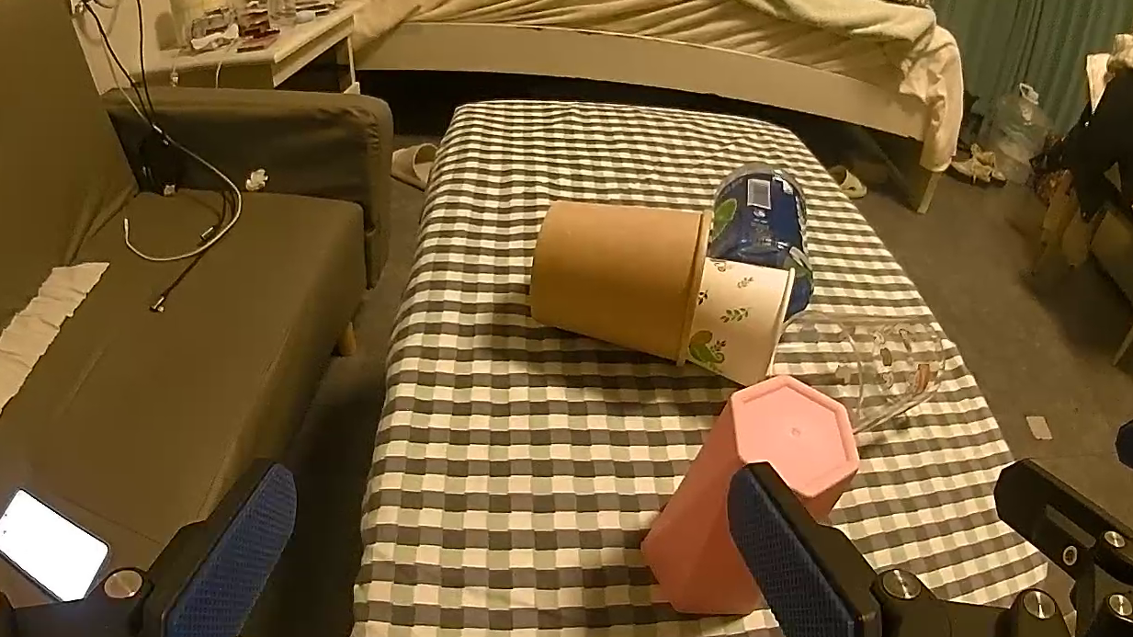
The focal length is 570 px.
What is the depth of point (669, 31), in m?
1.32
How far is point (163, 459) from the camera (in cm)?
48.0
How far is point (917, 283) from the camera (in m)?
1.23
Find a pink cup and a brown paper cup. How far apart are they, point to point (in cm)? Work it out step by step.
Pink cup: pixel (778, 420), depth ~ 17.6 cm
Brown paper cup: pixel (615, 275), depth ~ 28.3 cm
Difference across the image ~ 6.8 cm
Depth difference = 28.3 - 17.6 = 10.7 cm
Distance = sqrt(difference across the image**2 + depth difference**2) = sqrt(6.8**2 + 10.7**2) = 12.7 cm
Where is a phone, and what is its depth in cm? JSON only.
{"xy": [59, 574], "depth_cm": 35.5}
